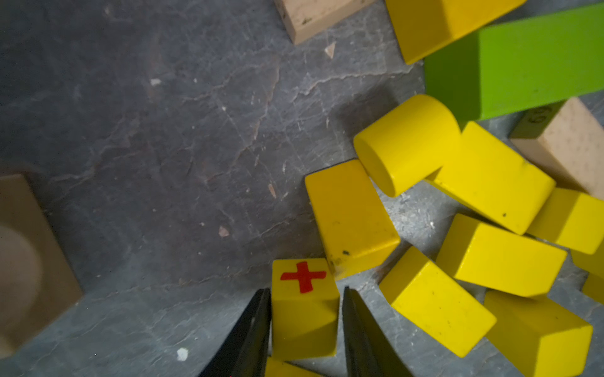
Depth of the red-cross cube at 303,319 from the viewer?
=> about 87 millimeters
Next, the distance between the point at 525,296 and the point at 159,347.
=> about 197 millimeters
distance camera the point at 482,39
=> about 71 millimeters
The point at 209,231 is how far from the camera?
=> about 102 millimeters
